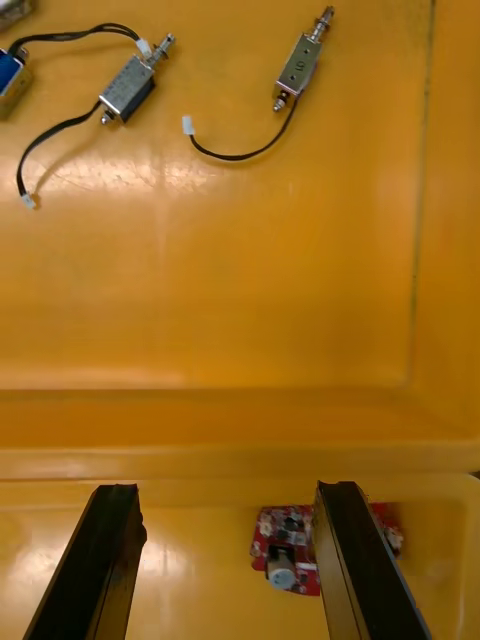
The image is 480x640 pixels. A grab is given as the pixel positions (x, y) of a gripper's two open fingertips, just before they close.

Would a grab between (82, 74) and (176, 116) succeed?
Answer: Yes

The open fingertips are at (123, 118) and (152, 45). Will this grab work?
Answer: No

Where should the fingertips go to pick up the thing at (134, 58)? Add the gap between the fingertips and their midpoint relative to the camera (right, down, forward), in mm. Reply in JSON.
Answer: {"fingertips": [[101, 66], [173, 98]], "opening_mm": 42, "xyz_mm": [-50, -123, 211]}

